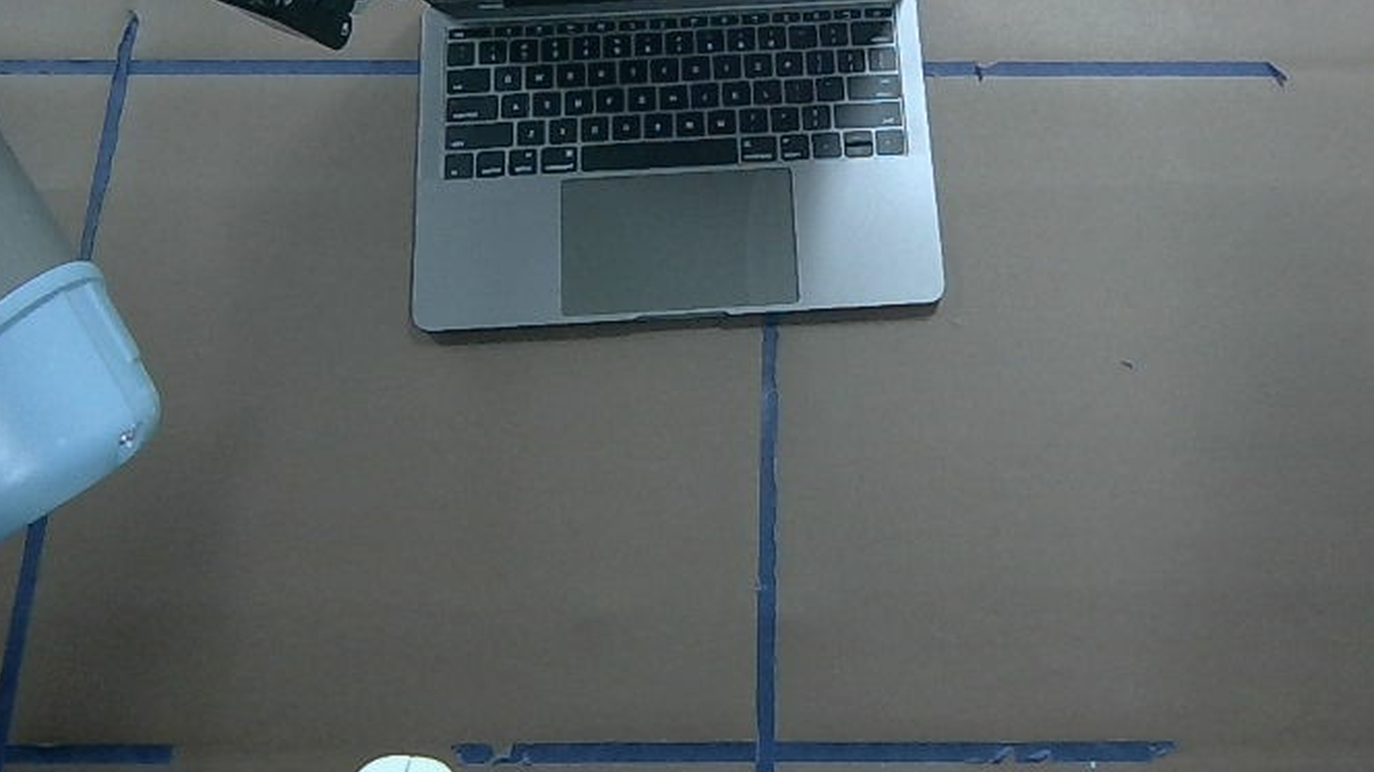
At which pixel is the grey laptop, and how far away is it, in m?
(663, 54), 0.893 m
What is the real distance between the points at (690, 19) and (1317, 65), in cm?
39.0
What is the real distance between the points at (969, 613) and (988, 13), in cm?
37.0
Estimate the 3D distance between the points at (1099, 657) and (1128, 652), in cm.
1.6
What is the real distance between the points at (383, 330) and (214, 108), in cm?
18.6
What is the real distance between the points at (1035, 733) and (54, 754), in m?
0.51
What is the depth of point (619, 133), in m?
0.87
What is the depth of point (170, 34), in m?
0.90
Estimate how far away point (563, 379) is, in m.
0.82
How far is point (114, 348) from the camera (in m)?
0.36
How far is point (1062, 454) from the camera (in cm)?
81.5
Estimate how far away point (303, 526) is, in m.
0.80
